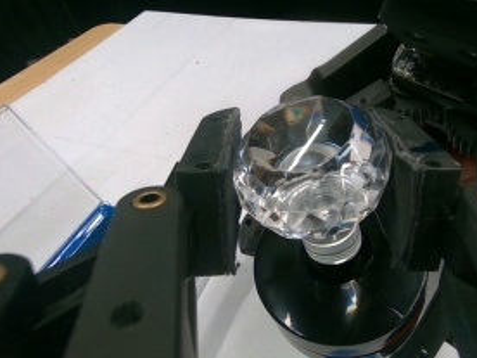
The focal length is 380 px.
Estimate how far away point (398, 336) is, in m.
0.11
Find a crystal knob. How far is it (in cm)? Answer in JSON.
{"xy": [311, 165], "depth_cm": 8.1}
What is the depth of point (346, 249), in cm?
10.6
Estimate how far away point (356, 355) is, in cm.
10.6
